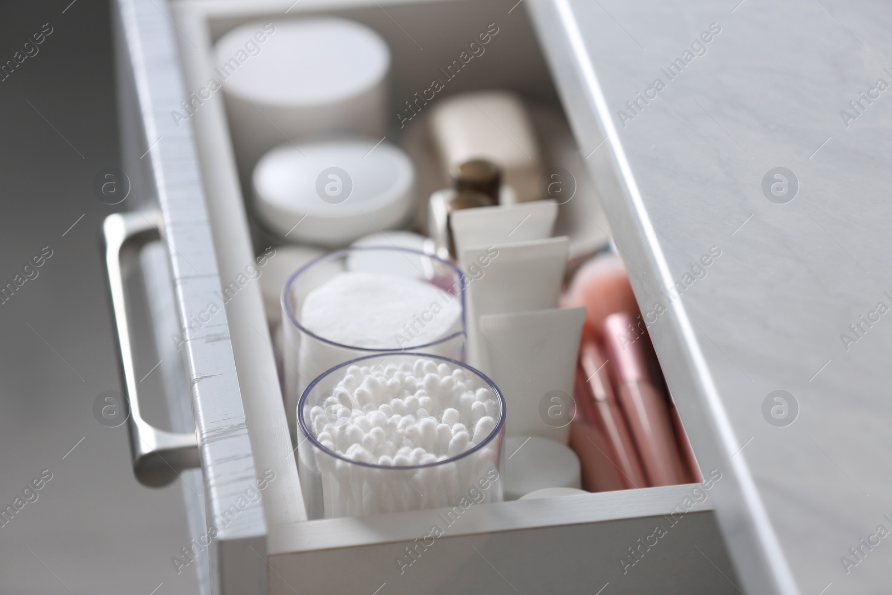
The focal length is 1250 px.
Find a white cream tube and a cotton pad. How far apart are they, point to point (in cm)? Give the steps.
White cream tube: at (533, 368), depth ≈ 46.6 cm
Cotton pad: at (379, 311), depth ≈ 46.1 cm
Offset across the image ≈ 6.1 cm
Depth offset = 46.6 - 46.1 = 0.5 cm
Distance = √(offset across the image² + depth offset²) = √(6.1² + 0.5²) = 6.1 cm
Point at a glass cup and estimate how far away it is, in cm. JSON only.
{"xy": [372, 435], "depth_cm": 38.5}
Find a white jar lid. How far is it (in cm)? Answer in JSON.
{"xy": [303, 61], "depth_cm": 62.2}
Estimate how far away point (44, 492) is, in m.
0.68
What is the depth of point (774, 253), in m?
0.38
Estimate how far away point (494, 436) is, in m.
0.39
